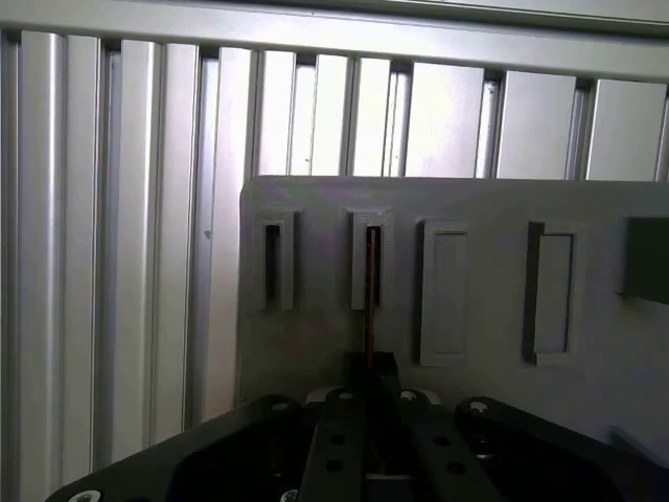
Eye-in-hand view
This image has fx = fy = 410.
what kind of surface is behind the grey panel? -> it's a ribbed, silvery metal surface with long parallel grooves.
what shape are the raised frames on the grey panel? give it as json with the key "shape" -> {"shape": "rectangle"}
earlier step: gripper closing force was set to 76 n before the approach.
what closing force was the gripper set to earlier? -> the gripper closing force was set to 76 n.
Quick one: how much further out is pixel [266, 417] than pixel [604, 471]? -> Close to 2.1 cm.
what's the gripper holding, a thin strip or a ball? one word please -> strip
